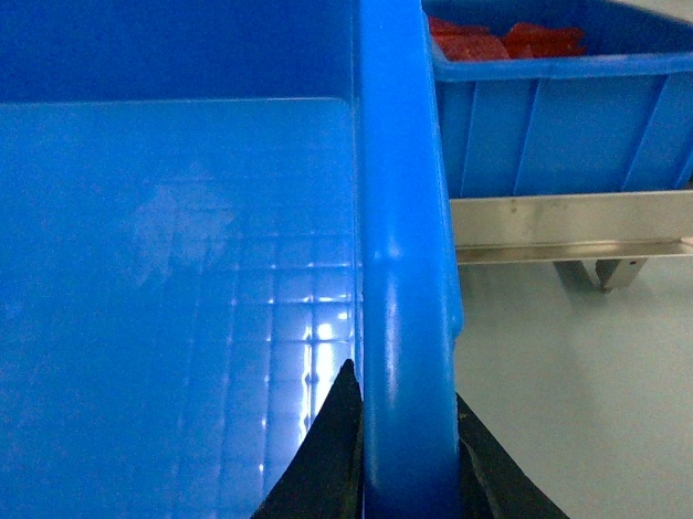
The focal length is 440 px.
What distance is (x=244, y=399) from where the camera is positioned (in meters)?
0.223

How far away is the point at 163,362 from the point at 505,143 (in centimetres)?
43.2

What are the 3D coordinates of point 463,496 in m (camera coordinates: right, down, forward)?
(0.019, 0.038, 0.070)

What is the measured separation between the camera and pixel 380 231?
0.087 m

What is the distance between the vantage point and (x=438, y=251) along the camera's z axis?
0.275ft

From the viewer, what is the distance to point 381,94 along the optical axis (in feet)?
0.328

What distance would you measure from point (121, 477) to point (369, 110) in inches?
8.20

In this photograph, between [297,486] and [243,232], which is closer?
[297,486]

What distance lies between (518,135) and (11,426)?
0.508 meters

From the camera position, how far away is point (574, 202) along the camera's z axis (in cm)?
55.2

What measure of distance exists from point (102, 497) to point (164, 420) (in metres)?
0.041

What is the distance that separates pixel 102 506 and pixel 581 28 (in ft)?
3.122

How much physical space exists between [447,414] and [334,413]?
0.064ft

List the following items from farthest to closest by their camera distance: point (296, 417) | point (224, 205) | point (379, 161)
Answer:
point (224, 205)
point (296, 417)
point (379, 161)

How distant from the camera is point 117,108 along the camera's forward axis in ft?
1.013

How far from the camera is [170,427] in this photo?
0.716ft

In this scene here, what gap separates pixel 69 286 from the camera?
0.836ft

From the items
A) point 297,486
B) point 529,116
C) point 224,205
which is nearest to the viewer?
point 297,486

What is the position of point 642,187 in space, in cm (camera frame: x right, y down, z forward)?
(36.9, -9.0, 54.5)

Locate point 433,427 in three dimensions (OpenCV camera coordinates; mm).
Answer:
(14, 28, 72)

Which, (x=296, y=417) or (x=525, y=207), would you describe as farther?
(x=525, y=207)

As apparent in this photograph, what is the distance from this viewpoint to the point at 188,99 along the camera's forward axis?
309 mm

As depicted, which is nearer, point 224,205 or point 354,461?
point 354,461
